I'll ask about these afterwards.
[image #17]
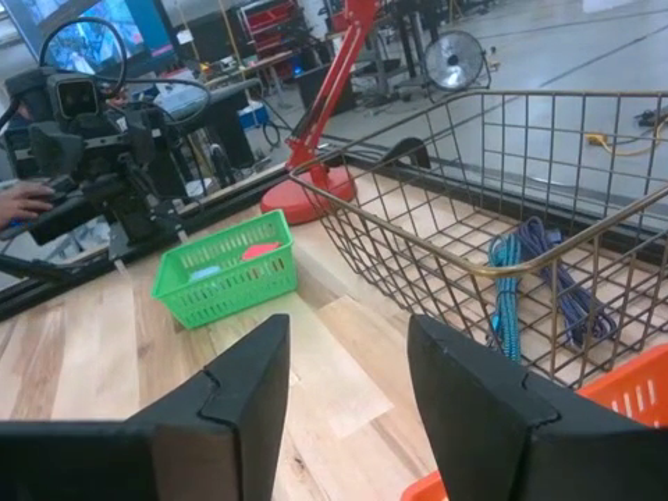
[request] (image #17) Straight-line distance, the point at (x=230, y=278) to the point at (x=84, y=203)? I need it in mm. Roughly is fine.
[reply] Approximately 706 mm
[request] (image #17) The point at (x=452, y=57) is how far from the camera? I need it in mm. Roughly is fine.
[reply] Approximately 4210 mm
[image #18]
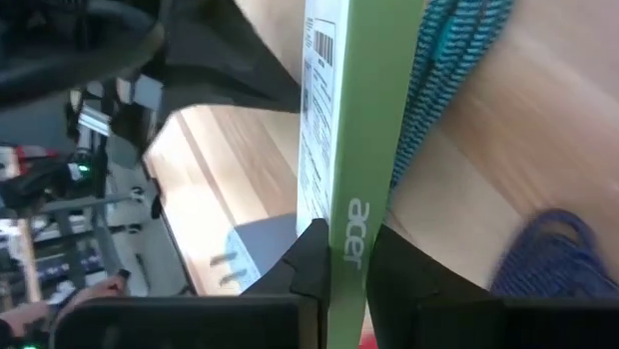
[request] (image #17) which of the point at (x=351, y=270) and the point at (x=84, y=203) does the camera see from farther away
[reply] The point at (x=84, y=203)
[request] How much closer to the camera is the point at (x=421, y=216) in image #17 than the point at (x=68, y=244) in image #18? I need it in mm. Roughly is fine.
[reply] 2694 mm
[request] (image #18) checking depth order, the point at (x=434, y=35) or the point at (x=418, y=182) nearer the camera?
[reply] The point at (x=434, y=35)
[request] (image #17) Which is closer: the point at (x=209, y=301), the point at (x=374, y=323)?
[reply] The point at (x=374, y=323)
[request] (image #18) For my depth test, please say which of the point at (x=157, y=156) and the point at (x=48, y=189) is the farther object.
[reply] The point at (x=48, y=189)
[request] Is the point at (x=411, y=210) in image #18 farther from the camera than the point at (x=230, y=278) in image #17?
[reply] Nope
